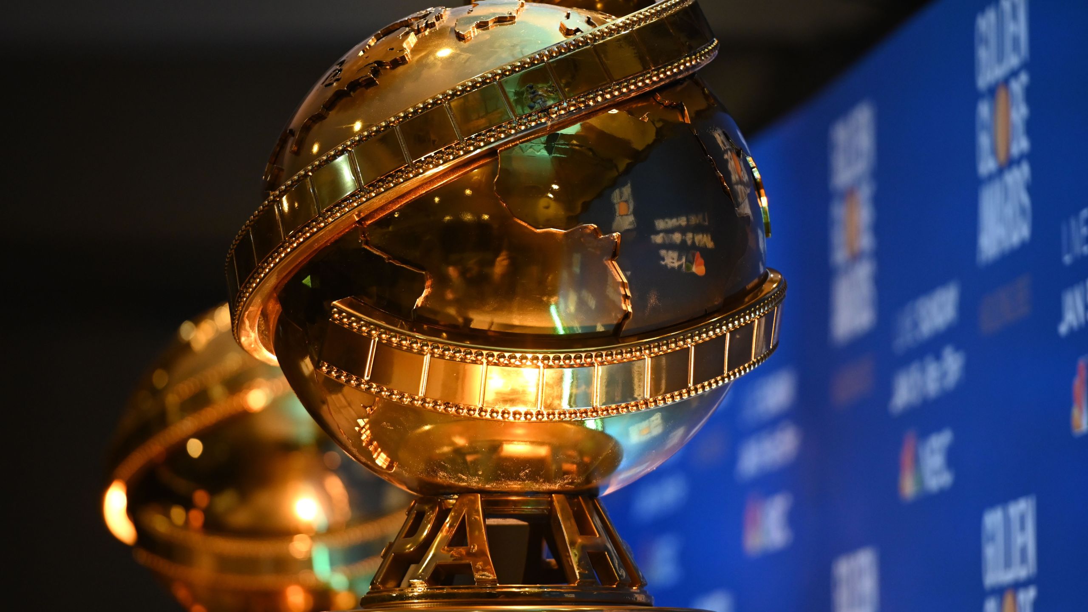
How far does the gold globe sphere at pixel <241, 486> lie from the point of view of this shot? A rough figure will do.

2.54 metres

